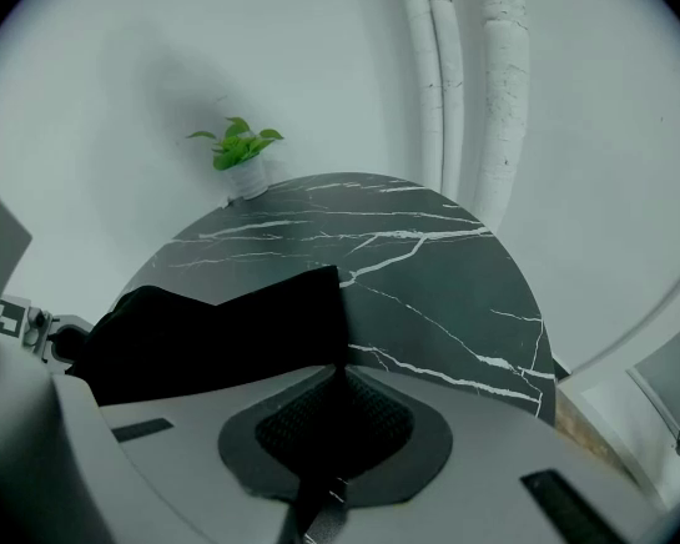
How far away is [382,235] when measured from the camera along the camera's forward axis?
0.727 feet

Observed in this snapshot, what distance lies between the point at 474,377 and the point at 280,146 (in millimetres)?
672

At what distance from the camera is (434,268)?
0.167 m

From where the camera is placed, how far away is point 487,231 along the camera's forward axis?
0.610ft

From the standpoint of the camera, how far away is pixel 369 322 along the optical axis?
145 mm

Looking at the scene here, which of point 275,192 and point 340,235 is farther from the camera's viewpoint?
point 275,192

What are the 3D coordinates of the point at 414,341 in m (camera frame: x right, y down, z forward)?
(0.054, 0.050, 0.125)

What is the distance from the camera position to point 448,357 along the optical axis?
0.363 ft

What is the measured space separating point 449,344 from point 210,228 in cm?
51.3

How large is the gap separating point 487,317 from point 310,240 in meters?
0.215

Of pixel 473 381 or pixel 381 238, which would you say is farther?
pixel 381 238

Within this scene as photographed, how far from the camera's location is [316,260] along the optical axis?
21.7cm

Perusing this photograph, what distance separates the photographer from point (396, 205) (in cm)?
26.8

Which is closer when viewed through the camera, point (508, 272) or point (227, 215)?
point (508, 272)

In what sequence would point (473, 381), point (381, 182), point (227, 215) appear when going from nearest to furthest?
1. point (473, 381)
2. point (381, 182)
3. point (227, 215)

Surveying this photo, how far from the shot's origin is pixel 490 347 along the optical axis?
0.105 meters

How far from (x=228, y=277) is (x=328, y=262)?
0.143m

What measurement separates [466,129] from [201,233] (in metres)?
0.671

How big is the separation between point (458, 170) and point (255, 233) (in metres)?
0.495

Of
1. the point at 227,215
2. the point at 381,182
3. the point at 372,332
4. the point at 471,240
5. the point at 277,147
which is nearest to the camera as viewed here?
the point at 372,332

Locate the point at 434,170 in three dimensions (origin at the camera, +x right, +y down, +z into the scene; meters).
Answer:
(0.256, -0.278, 0.445)

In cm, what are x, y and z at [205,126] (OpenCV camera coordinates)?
(-37.4, -40.6, 38.2)

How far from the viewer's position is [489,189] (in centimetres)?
32.8
